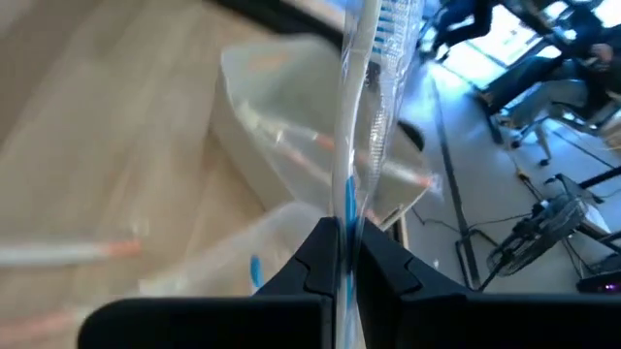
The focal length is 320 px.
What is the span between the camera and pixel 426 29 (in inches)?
113.93

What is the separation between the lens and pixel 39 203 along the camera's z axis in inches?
8.14

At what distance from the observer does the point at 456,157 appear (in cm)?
227.7

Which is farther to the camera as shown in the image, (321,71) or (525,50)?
(525,50)

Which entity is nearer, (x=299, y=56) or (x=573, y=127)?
(x=299, y=56)

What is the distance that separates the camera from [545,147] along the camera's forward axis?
3048mm

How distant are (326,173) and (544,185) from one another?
3155 millimetres

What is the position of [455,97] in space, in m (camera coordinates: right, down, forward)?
(1.261, -0.691, 2.840)

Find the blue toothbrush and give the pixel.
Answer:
(350,107)

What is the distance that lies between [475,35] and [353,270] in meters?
3.068

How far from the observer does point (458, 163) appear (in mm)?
2249

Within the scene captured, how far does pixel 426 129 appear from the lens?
2.283m

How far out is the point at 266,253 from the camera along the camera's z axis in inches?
10.51

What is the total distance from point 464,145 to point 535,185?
32.34 inches

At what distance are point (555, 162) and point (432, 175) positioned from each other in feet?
11.525

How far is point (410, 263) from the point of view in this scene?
0.231 ft

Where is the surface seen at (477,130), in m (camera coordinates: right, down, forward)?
(1.387, -0.372, 2.691)

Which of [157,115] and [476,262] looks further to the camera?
[476,262]
